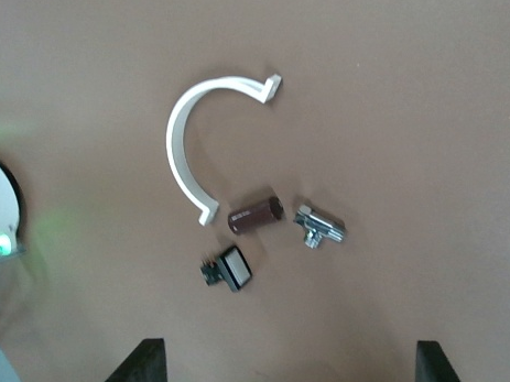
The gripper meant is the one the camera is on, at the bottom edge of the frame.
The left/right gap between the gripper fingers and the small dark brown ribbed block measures 0.06 m left.
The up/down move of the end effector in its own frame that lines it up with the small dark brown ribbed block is 0.02 m up.
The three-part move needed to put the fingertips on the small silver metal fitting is 0.01 m right, 0.01 m up and 0.32 m forward.
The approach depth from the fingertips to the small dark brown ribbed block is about 0.33 m.
